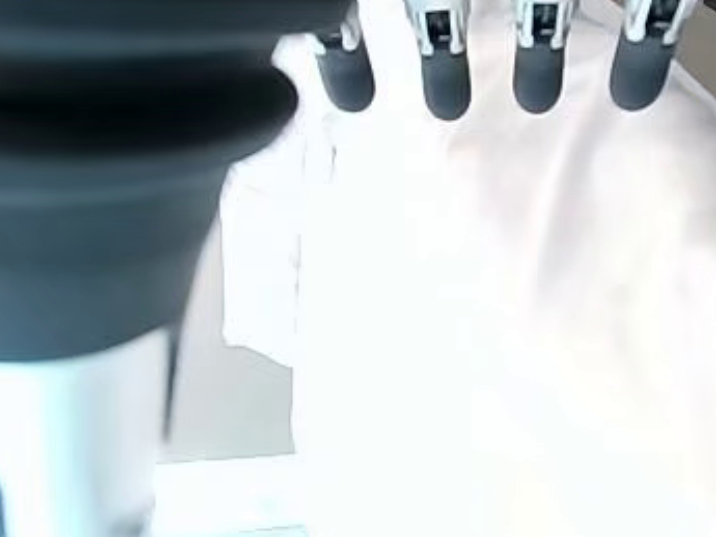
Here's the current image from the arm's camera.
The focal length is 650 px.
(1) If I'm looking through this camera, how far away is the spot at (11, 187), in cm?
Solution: 6.3 cm.
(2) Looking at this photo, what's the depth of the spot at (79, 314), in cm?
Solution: 7.5 cm.
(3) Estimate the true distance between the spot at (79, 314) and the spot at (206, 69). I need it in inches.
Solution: 1.2 in.
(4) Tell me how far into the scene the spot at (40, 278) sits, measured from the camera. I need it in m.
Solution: 0.071 m.
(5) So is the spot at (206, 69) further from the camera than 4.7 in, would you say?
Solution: No.
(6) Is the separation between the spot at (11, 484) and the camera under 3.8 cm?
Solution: No.
